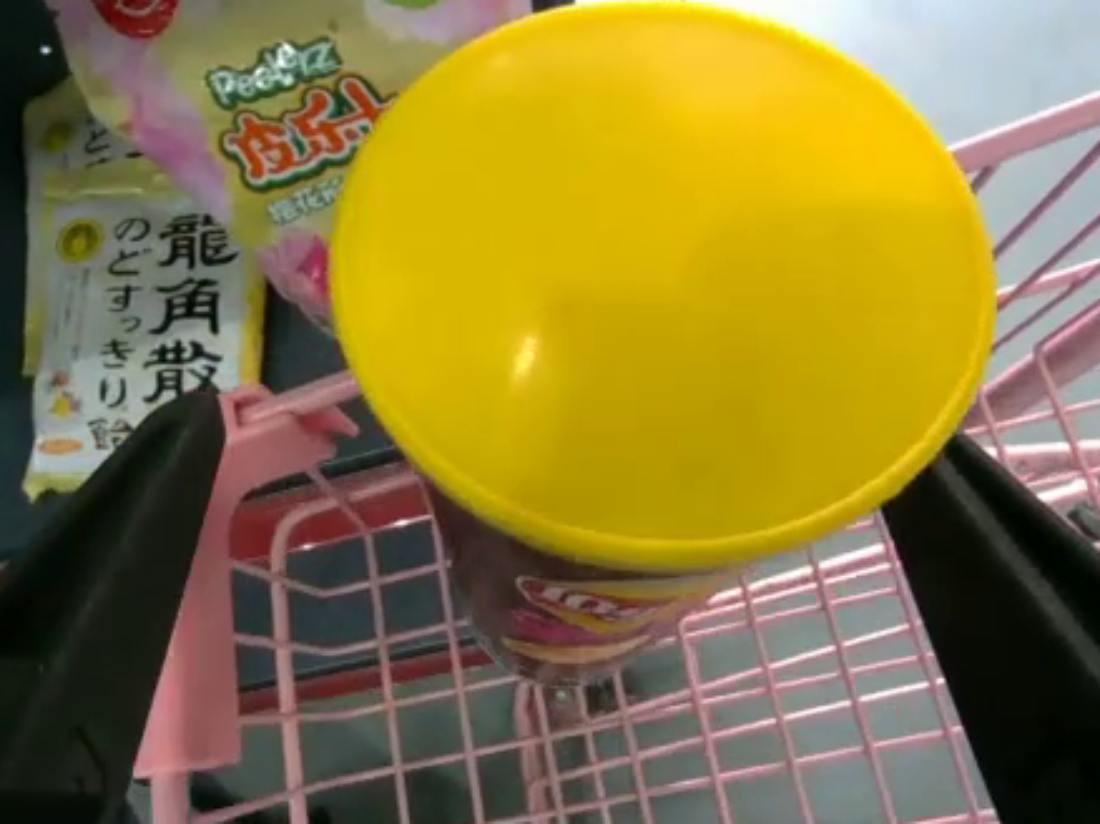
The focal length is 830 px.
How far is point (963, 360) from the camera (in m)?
0.08
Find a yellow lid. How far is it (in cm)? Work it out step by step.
Pixel: (656, 270)
Edge pixels: (332, 286), (995, 286)
Apparent size = 995 − 332 = 663 px
Real size ≈ 6.5 cm
Depth = focal length × real size ÷ apparent size = 830 × 6.5 ÷ 663 = 8.1 cm
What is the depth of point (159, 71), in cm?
29.4
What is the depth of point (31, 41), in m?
0.48
